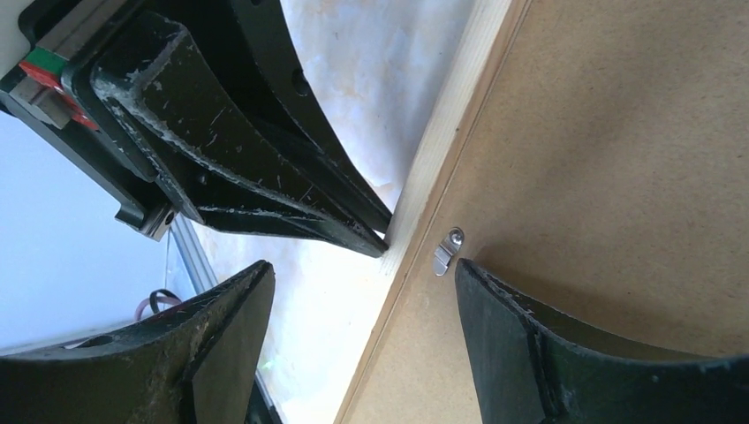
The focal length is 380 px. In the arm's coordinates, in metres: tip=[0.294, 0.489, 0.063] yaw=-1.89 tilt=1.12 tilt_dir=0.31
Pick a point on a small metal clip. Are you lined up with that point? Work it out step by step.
Small metal clip: at (448, 247)
Spot straight below the gripper: (421, 258)
Error right in the image ≈ 0.015 m
Error up in the image ≈ 0.006 m
Image right, in the arm's axes = (cos(yaw), sin(yaw)) = (cos(-1.89), sin(-1.89)) = (-0.314, -0.949)
Image up, in the arm's axes = (-sin(yaw), cos(yaw)) = (0.949, -0.314)
Move = error right * image right + error up * image up = 0.015 * (-0.314, -0.949) + 0.006 * (0.949, -0.314) = (0.001, -0.016) m
Goal = tip + move = (0.294, 0.489) + (0.001, -0.016) = (0.295, 0.473) m
Distance to move = sqrt(0.001^2 + (-0.016)^2) = 0.016 m
Lined up (within 0.02 m)? 0.016 < 0.02, so yes
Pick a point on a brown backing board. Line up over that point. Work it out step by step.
Brown backing board: at (593, 198)
Spot straight below the gripper: (421, 258)
Error right in the image ≈ 0.071 m
Error up in the image ≈ 0.028 m
Image right, in the arm's axes = (cos(yaw), sin(yaw)) = (cos(-1.89), sin(-1.89)) = (-0.314, -0.949)
Image up, in the arm's axes = (-sin(yaw), cos(yaw)) = (0.949, -0.314)
Move = error right * image right + error up * image up = 0.071 * (-0.314, -0.949) + 0.028 * (0.949, -0.314) = (0.004, -0.076) m
Goal = tip + move = (0.294, 0.489) + (0.004, -0.076) = (0.298, 0.413) m
Distance to move = sqrt(0.004^2 + (-0.076)^2) = 0.076 m
Lined up already (within 0.02 m)? 0.076 >= 0.02, so no
